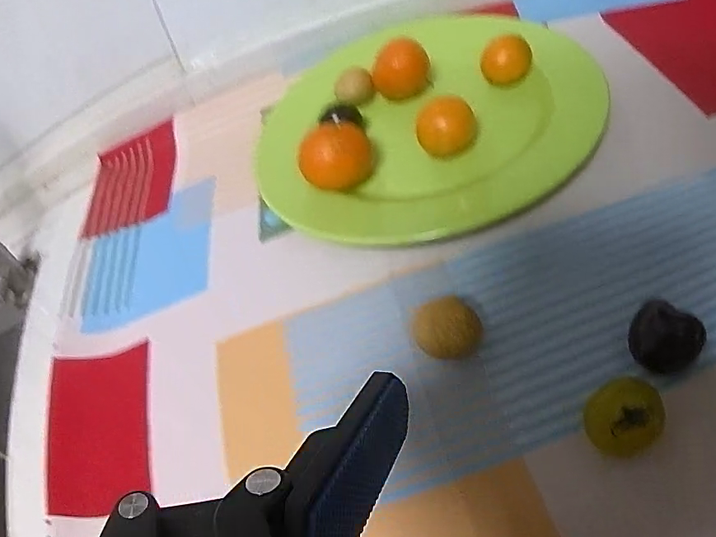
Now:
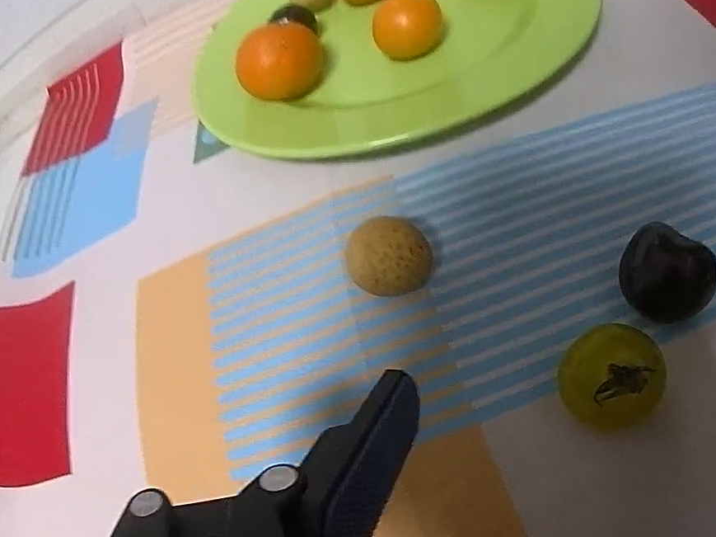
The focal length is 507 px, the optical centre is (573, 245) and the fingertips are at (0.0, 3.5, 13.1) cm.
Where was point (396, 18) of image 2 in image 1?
[436, 122]
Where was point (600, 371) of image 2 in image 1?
[615, 411]
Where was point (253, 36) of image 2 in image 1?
[313, 136]
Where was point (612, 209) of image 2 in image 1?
[622, 286]
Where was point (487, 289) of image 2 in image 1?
[524, 352]
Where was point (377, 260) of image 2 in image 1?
[441, 331]
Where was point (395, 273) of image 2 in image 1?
[455, 342]
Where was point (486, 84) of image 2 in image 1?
[516, 182]
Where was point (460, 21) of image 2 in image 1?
[488, 119]
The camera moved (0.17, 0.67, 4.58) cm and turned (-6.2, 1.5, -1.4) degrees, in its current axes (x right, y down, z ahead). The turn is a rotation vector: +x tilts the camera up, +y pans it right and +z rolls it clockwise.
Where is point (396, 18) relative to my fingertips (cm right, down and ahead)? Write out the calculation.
Same point in image 1: (436, 122)
Lens distortion: too large to triangulate
Depth ≈ 19.7 cm
Right of the camera ≈ -7.8 cm
Down from the camera ≈ -10.0 cm
From the fingertips = (right, down, depth) − fingertips = (-7.8, -10.0, 19.7) − (0.0, 3.5, 13.1) = (-7.8, -13.5, 6.6) cm
Would the fingertips close on that exact spot? no
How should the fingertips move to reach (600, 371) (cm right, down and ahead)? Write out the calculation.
Same point in image 1: (615, 411)
Lens distortion: too large to triangulate
Depth ≈ 12.3 cm
Right of the camera = (x − centre x) × depth ÷ focal length = (600 − 573) × 12.3 ÷ 507 = 0.7 cm
Down from the camera = (y − centre y) × depth ÷ focal length = (371 − 245) × 12.3 ÷ 507 = 3.1 cm
From the fingertips = (right, down, depth) − fingertips = (0.7, 3.1, 12.3) − (0.0, 3.5, 13.1) = (0.7, -0.4, -0.8) cm
Would the fingertips close on that exact spot? yes
